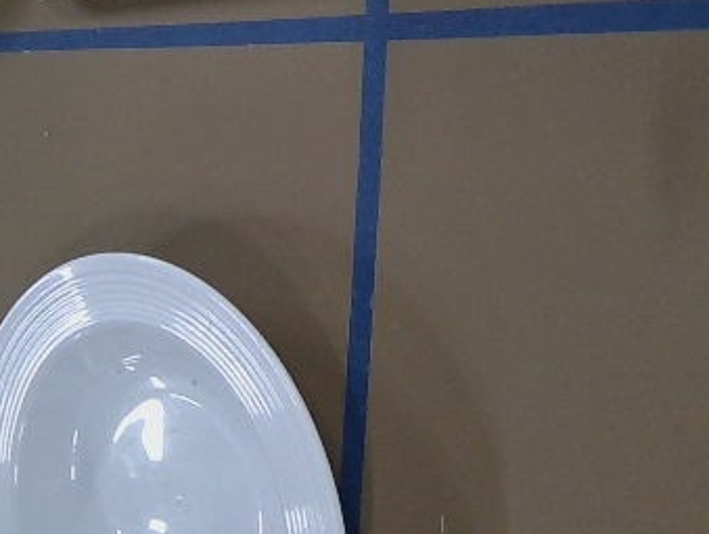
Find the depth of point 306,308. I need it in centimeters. 38.3 centimeters
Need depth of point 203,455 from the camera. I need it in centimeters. 41.2 centimeters
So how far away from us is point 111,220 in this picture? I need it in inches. 17.5 inches
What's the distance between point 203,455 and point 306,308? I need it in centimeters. 8.2 centimeters
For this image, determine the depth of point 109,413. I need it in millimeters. 438 millimeters
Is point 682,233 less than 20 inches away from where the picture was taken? yes
